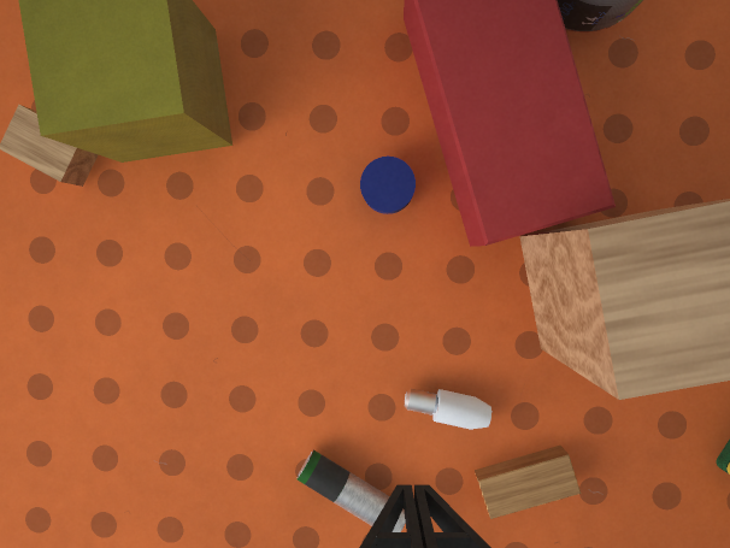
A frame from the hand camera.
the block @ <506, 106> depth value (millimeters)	176
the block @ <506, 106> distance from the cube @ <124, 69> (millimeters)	135
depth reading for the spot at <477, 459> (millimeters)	221
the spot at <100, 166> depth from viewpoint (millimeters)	224
